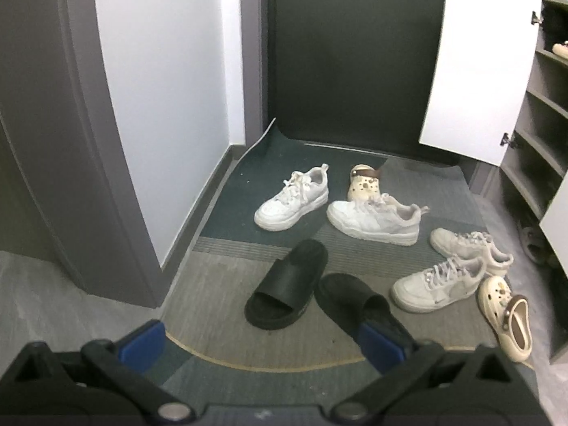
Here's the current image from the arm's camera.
Pretend the robot grabs the sandal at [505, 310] and brings it to the grey doormat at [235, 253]. Does the gripper carry it left or right in the frame? Format: JSON
=> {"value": "left"}
which direction does the black slipper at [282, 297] need to be dragged to reach the sandal, right or left? Format: JSON
=> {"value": "right"}
Considering the gripper fingers open to 5 centimeters, is the black slipper too wide to fit between them? Format: JSON
=> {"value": true}
